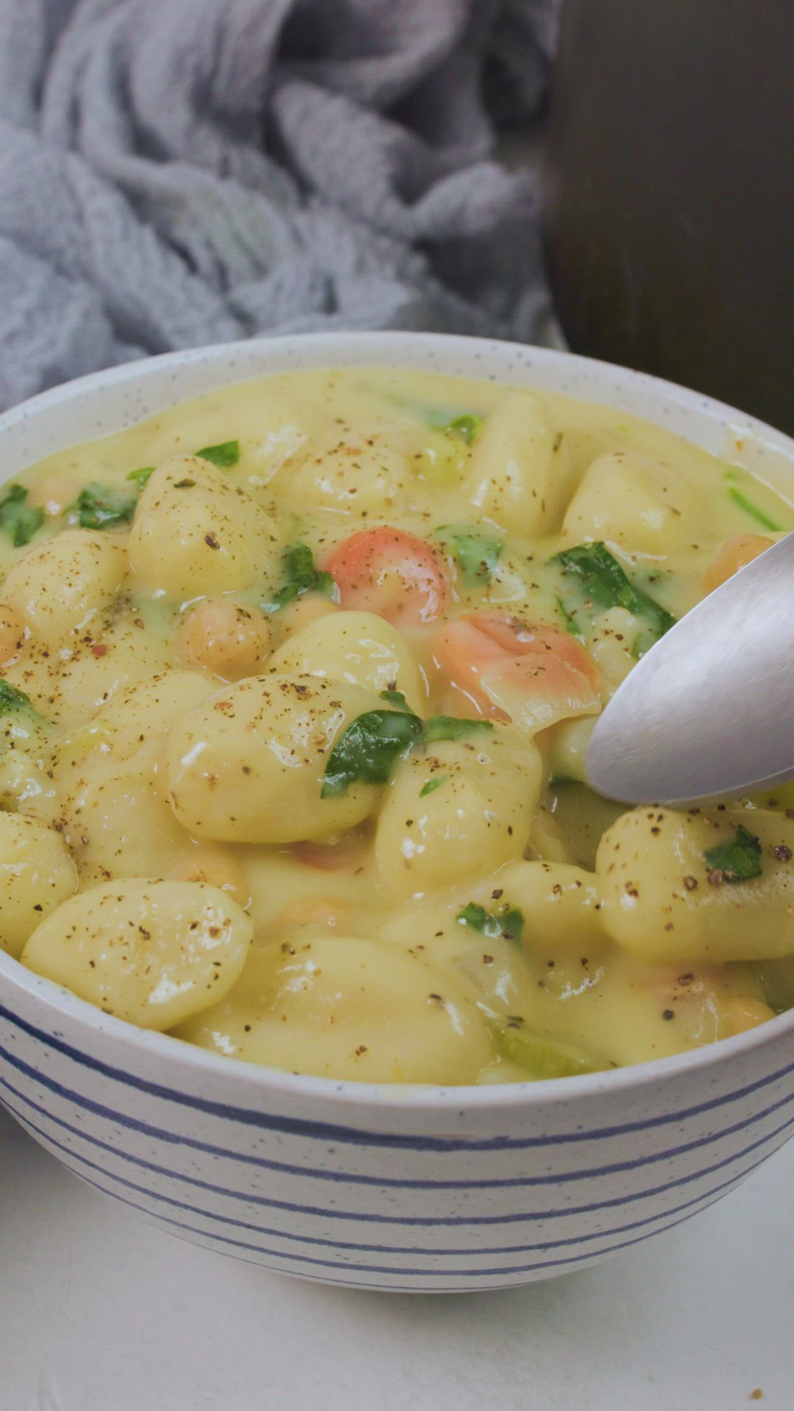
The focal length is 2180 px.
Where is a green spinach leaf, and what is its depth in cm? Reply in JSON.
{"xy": [612, 587], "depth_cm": 29.3}
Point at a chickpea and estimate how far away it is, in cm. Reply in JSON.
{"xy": [223, 638], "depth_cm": 27.8}
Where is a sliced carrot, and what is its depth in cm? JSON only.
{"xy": [516, 671], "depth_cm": 27.3}
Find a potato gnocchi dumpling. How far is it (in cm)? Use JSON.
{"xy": [349, 1013], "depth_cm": 23.6}
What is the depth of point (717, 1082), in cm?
23.0
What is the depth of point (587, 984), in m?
0.248
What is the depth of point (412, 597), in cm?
29.0
